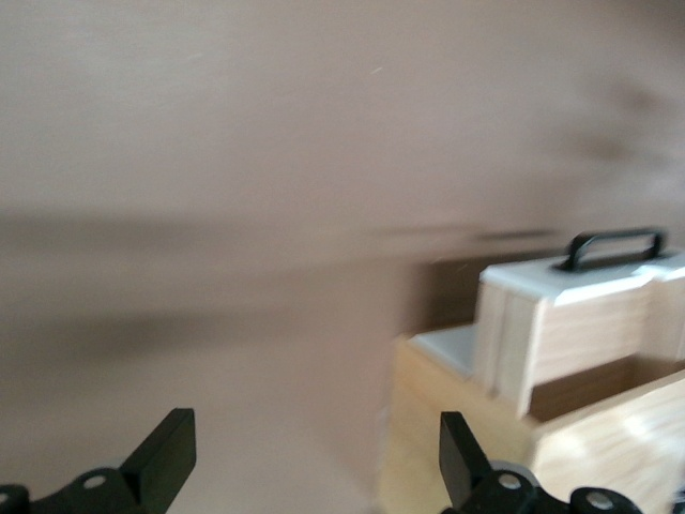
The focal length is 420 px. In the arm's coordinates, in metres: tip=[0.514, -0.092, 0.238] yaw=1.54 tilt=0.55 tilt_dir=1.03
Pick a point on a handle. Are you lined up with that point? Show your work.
Handle: pixel (574, 248)
Going straight down, the gripper lands at: (202, 250)
Gap right in the picture ≈ 0.331 m
Gap up in the picture ≈ -0.017 m
Picture right, in the arm's axes = (cos(yaw), sin(yaw)) = (cos(1.54), sin(1.54)) = (0.031, 1.000)
Picture up, in the arm's axes = (-sin(yaw), cos(yaw)) = (-1.000, 0.031)
Move = gap right · picture right + gap up · picture up = 0.331 · (0.031, 1.000) + (-0.017) · (-1.000, 0.031) = (0.027, 0.330) m
Goal = tip + move = (0.514, -0.092) + (0.027, 0.330) = (0.541, 0.238) m
Length of the move = √(0.027² + 0.330²) = 0.331 m
Lined up (within 0.02 m)? 0.331 ≥ 0.02, so no
